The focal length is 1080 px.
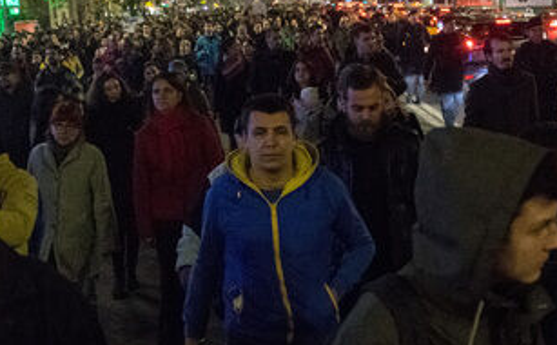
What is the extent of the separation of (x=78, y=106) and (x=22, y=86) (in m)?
4.47

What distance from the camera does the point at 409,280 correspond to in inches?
99.5

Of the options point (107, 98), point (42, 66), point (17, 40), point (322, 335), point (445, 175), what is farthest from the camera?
point (17, 40)

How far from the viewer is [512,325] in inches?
98.0

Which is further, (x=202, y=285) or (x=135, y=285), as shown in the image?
(x=135, y=285)

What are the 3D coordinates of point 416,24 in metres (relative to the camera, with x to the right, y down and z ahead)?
(3.42, -3.66, 26.80)

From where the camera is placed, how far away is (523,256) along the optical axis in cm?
243

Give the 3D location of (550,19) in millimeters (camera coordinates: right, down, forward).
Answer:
(7745, -4357, 30712)

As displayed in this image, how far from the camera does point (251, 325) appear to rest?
4.35 m

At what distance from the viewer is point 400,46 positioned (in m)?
27.1

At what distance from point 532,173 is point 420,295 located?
383 mm

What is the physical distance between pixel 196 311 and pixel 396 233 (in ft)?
4.12

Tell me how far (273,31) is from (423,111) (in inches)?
260

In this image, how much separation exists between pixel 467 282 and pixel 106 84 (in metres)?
7.33

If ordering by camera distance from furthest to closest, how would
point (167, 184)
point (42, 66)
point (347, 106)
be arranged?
point (42, 66)
point (167, 184)
point (347, 106)

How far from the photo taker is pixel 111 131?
30.8 ft

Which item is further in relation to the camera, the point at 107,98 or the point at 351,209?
the point at 107,98

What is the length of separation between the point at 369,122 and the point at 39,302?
266cm

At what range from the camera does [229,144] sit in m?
17.6

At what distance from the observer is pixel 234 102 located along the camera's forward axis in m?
15.8

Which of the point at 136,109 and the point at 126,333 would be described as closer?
the point at 126,333

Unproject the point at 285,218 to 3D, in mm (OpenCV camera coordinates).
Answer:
(30, 187, 4348)

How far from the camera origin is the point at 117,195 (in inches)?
369
